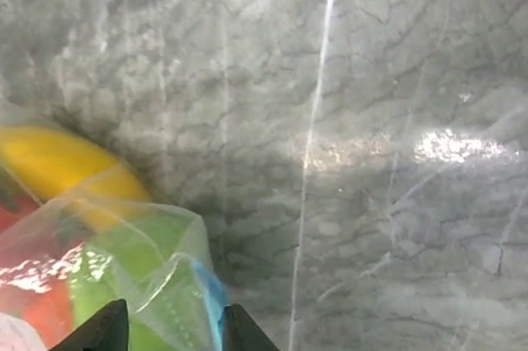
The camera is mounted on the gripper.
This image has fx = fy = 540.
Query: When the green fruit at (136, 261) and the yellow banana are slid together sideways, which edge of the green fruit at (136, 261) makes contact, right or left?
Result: left
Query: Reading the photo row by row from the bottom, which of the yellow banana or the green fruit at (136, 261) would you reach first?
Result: the green fruit
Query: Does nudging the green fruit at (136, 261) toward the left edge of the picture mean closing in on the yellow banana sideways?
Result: yes
